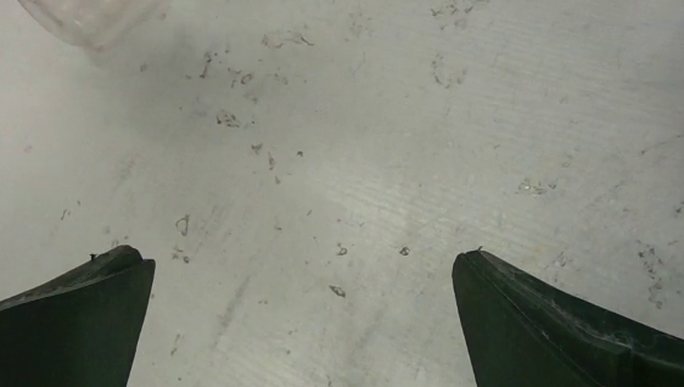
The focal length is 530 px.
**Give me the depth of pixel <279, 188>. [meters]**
Roughly 0.338 meters

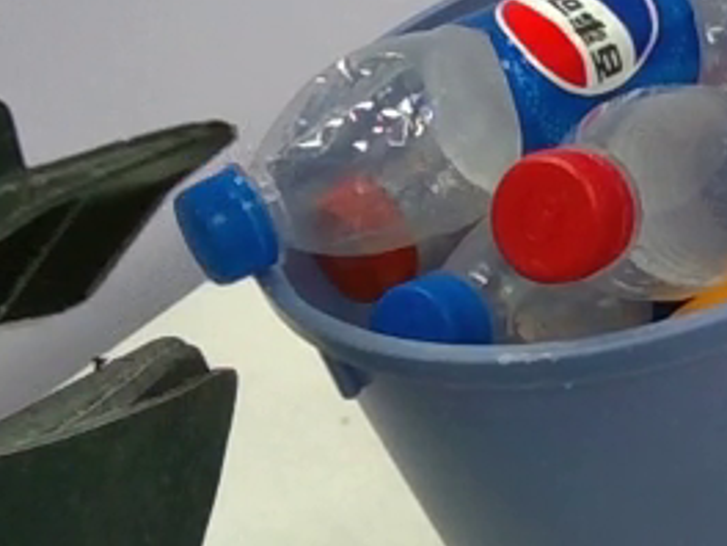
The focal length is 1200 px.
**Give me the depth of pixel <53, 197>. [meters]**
Roughly 0.270 meters

